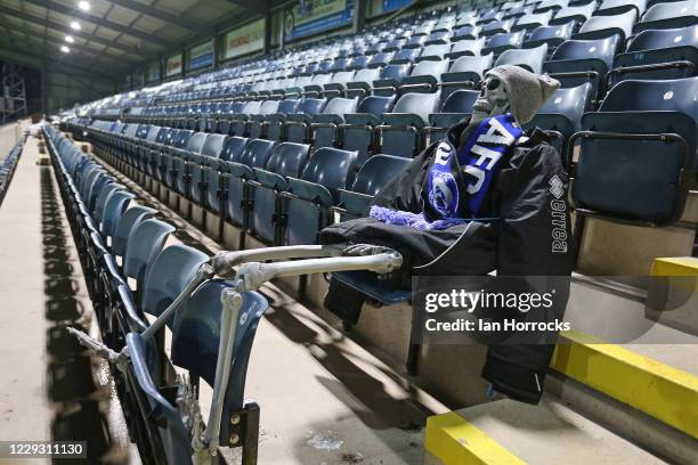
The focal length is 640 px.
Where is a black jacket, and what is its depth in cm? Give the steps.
Pixel: (485, 242)
Edge pixels: (421, 155), (551, 353)
Size in pixels = sqrt((551 - 421)^2 + (353 - 155)^2) = 237 px
True size ≈ 74.6 cm
Distance from the camera = focal length * true size / size in pixels = 640 * 74.6 / 237 = 201.5 cm
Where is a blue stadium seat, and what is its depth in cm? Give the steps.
Pixel: (208, 341)
Edge pixels: (205, 284), (244, 453)
Size in pixels = sqrt((244 - 205)^2 + (453 - 284)^2) = 173 px
True size ≈ 51.7 cm
Distance from the camera = focal length * true size / size in pixels = 640 * 51.7 / 173 = 191.3 cm
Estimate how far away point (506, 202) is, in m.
2.046
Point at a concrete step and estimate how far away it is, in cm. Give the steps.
Pixel: (674, 293)
Edge pixels: (672, 258), (678, 328)
Size in pixels = sqrt((678 - 672)^2 + (328 - 258)^2) = 70 px
True size ≈ 24.9 cm
Distance from the camera = focal length * true size / size in pixels = 640 * 24.9 / 70 = 227.7 cm
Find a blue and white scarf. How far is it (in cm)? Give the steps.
Pixel: (460, 177)
Edge pixels: (407, 226), (514, 122)
Size in pixels = sqrt((514 - 407)^2 + (226 - 122)^2) = 149 px
True size ≈ 50.1 cm
Distance from the camera = focal length * true size / size in pixels = 640 * 50.1 / 149 = 215.2 cm
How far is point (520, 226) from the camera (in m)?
1.977
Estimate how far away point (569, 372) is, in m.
2.110
